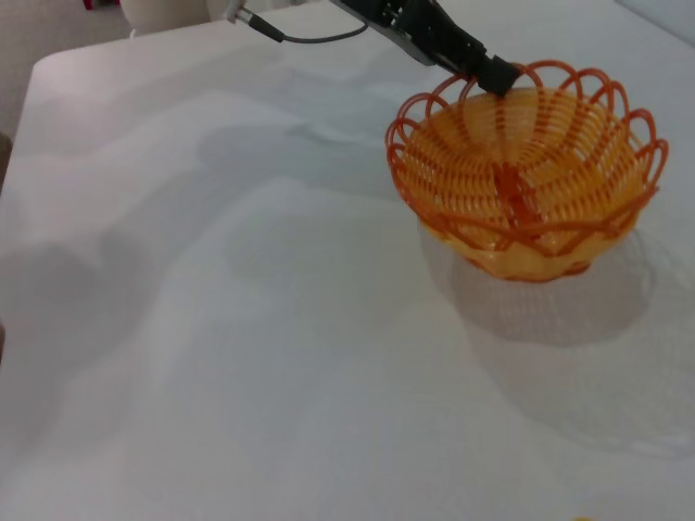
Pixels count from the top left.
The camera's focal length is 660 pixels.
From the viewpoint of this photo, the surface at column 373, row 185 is 471 mm away.
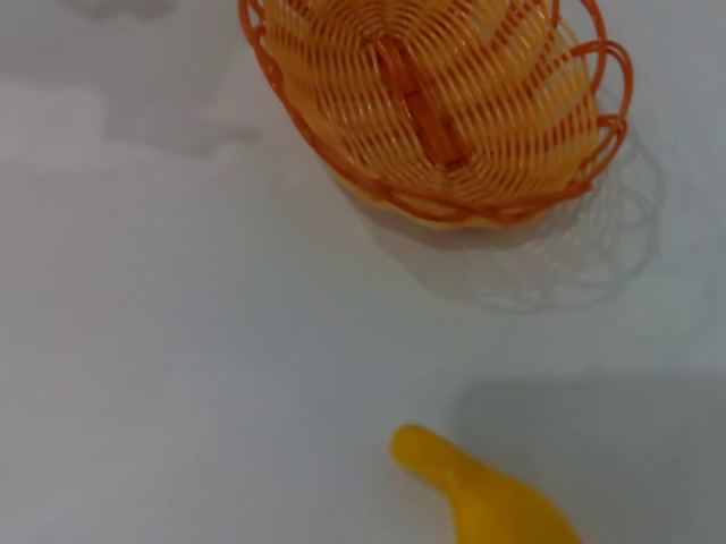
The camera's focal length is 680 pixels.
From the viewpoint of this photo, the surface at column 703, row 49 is 306 mm away.
